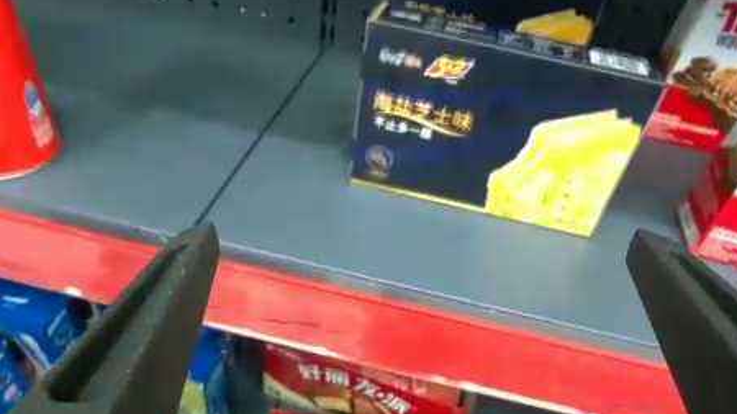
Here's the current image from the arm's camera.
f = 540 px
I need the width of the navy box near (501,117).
roughly 10.4 centimetres

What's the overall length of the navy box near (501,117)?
Best guess, 15.4 centimetres.

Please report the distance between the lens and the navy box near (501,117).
Estimated at 29.7 centimetres.

